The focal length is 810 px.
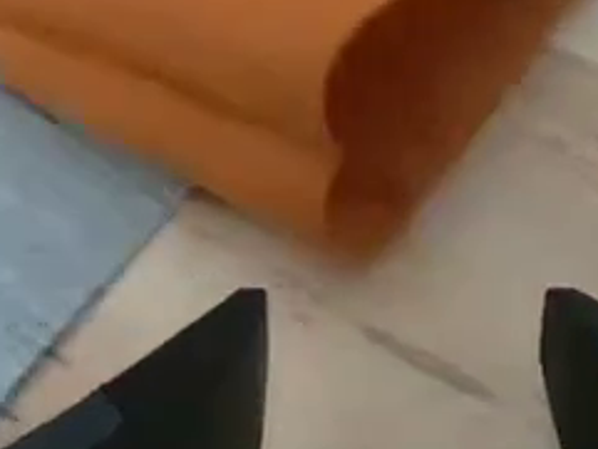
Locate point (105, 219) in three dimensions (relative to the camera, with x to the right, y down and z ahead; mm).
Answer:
(-39, -1, 167)

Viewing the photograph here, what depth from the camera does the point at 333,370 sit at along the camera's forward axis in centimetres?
13.7

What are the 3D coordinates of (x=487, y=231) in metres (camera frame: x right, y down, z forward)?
(0.033, 0.001, 0.140)

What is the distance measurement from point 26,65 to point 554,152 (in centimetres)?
12.1

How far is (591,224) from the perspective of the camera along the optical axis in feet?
0.443

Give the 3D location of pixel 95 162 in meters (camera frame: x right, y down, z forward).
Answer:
(-0.044, -0.014, 0.175)

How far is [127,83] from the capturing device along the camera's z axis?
0.171 m

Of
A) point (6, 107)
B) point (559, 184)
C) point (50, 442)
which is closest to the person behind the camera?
point (50, 442)

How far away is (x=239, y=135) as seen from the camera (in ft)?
0.507

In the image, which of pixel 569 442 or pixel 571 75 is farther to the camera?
pixel 571 75

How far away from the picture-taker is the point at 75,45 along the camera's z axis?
17.8cm

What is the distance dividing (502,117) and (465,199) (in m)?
0.018

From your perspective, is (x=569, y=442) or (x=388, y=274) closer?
(x=569, y=442)

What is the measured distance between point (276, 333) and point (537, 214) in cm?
5.0

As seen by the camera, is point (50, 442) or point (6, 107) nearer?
point (50, 442)

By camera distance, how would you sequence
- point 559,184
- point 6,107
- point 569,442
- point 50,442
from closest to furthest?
point 50,442 < point 569,442 < point 559,184 < point 6,107

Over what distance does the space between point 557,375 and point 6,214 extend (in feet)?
0.405

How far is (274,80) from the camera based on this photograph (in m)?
0.142

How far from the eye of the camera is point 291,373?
13.9cm

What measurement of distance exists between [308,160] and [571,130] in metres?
0.048

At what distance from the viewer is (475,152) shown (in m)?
0.148

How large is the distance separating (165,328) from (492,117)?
0.239 ft

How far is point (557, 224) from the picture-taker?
13.7cm
